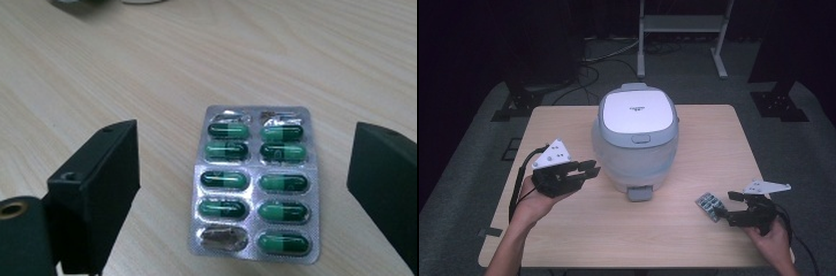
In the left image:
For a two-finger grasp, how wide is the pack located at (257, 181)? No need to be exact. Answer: About 2in.
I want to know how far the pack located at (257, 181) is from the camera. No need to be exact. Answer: 5in from the camera.
